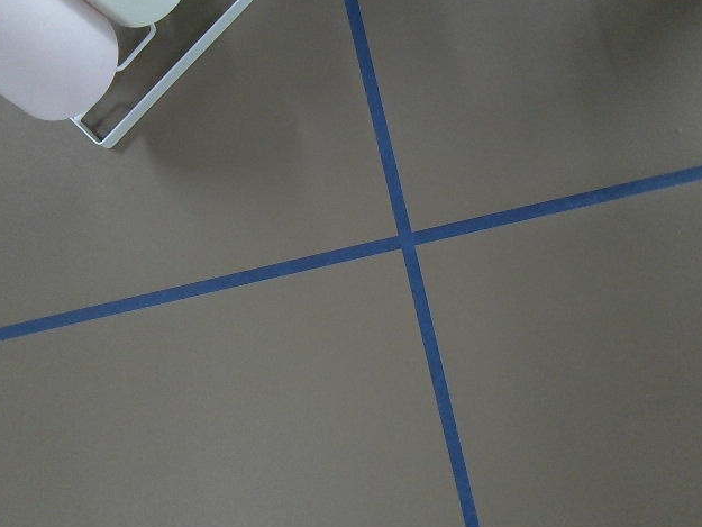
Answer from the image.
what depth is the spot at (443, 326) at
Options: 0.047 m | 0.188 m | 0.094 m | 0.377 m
0.377 m

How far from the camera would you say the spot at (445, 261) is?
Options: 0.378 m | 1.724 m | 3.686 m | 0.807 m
0.378 m

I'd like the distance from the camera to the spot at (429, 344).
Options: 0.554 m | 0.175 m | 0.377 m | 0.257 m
0.377 m

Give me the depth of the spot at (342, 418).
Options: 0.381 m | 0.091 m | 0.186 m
0.381 m

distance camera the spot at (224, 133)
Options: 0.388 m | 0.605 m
0.388 m

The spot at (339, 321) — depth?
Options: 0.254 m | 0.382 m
0.382 m

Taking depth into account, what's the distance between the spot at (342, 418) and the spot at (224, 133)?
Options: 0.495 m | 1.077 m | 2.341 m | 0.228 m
0.228 m

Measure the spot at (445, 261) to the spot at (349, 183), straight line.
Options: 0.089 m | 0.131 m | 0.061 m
0.089 m

